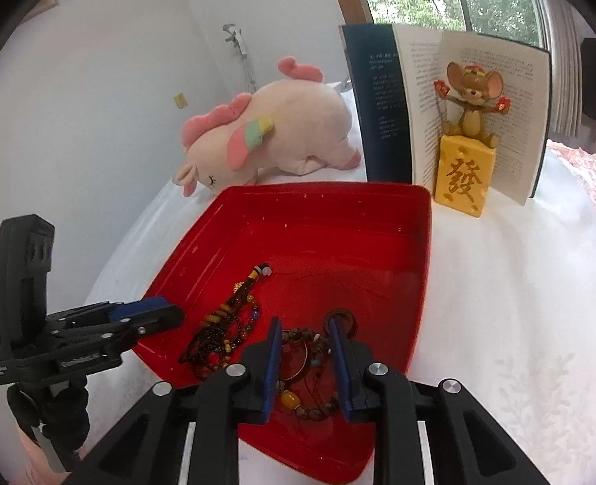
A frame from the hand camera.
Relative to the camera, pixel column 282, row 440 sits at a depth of 6 in.
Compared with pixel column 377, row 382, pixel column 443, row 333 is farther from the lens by 4 in.
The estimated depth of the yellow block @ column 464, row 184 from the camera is 9 in.
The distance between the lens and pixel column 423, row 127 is 8 in.
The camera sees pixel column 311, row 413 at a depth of 6 in.
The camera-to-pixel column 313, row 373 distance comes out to 7 in.
